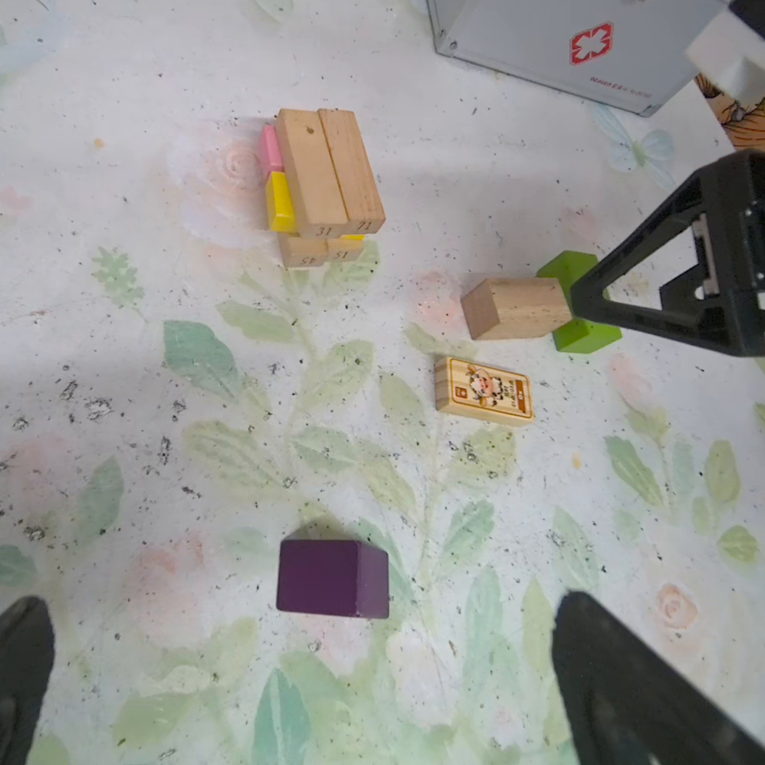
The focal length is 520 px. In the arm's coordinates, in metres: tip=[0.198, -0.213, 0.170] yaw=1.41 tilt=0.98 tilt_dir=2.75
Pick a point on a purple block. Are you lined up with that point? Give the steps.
Purple block: at (333, 572)
Where the gripper would land if lowered straight down: (183, 623)
Gap right in the picture ≈ 0.063 m
Gap up in the picture ≈ 0.019 m
Picture right, in the arm's axes = (cos(yaw), sin(yaw)) = (cos(1.41), sin(1.41)) = (0.160, 0.987)
Picture up, in the arm's axes = (-sin(yaw), cos(yaw)) = (-0.987, 0.160)
Move = gap right × picture right + gap up × picture up = 0.063 × (0.160, 0.987) + 0.019 × (-0.987, 0.160) = (-0.009, 0.065) m
New position = tip + move = (0.198, -0.213) + (-0.009, 0.065) = (0.189, -0.148) m
Length of the move = √((-0.009)² + 0.065²) = 0.066 m
Lined up (within 0.02 m)? 0.066 ≥ 0.02, so no
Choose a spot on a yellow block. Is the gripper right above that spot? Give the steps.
Yellow block: at (276, 192)
Where the gripper would land if lowered straight down: (183, 623)
Gap right in the picture ≈ 0.028 m
Gap up in the picture ≈ 0.205 m
Picture right, in the arm's axes = (cos(yaw), sin(yaw)) = (cos(1.41), sin(1.41)) = (0.160, 0.987)
Picture up, in the arm's axes = (-sin(yaw), cos(yaw)) = (-0.987, 0.160)
Move = gap right × picture right + gap up × picture up = 0.028 × (0.160, 0.987) + 0.205 × (-0.987, 0.160) = (-0.198, 0.060) m
New position = tip + move = (0.198, -0.213) + (-0.198, 0.060) = (0.000, -0.153) m
Length of the move = √((-0.198)² + 0.060²) = 0.207 m
Lined up (within 0.02 m)? 0.207 ≥ 0.02, so no
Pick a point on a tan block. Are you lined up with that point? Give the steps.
Tan block: at (322, 218)
Where the gripper would land if lowered straight down: (183, 623)
Gap right in the picture ≈ 0.049 m
Gap up in the picture ≈ 0.183 m
Picture right, in the arm's axes = (cos(yaw), sin(yaw)) = (cos(1.41), sin(1.41)) = (0.160, 0.987)
Picture up, in the arm's axes = (-sin(yaw), cos(yaw)) = (-0.987, 0.160)
Move = gap right × picture right + gap up × picture up = 0.049 × (0.160, 0.987) + 0.183 × (-0.987, 0.160) = (-0.173, 0.078) m
New position = tip + move = (0.198, -0.213) + (-0.173, 0.078) = (0.025, -0.135) m
Length of the move = √((-0.173)² + 0.078²) = 0.190 m
Lined up (within 0.02 m)? 0.190 ≥ 0.02, so no
